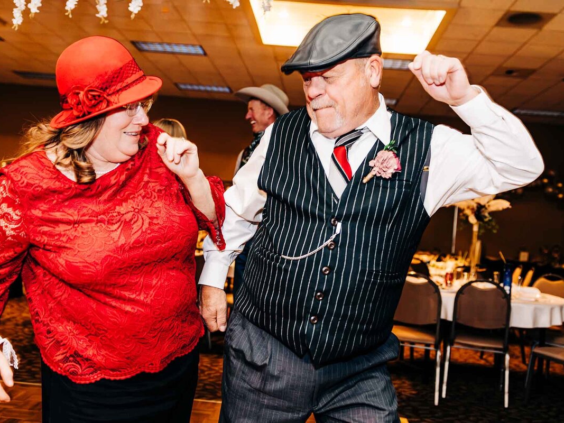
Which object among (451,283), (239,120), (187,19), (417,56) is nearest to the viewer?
(417,56)

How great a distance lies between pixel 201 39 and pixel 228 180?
471cm

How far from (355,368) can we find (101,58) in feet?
3.58

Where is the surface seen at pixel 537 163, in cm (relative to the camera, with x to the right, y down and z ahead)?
(65, -12, 141)

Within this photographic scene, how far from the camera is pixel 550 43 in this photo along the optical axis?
6505 mm

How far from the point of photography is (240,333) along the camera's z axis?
1643 millimetres

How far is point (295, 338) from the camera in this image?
1.50 m

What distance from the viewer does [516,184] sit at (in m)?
1.47

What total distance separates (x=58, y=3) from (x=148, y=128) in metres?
5.43

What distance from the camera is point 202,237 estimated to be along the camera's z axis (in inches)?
307

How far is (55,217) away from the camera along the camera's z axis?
4.74 ft

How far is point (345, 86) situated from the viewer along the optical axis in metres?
1.49

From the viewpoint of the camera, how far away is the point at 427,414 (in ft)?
13.2

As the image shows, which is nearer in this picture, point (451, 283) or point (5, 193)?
point (5, 193)

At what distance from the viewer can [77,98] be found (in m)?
1.47

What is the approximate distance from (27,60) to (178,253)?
9.06 metres

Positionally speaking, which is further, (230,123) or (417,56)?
(230,123)

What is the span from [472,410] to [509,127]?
3411 mm

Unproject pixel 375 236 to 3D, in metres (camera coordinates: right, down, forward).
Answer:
(0.25, 0.07, 1.47)

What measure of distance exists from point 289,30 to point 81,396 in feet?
20.9

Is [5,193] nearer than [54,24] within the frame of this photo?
Yes

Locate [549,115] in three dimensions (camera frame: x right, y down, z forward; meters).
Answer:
(5.17, -1.87, 10.82)

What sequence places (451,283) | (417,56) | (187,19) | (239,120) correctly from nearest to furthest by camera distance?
(417,56), (451,283), (187,19), (239,120)
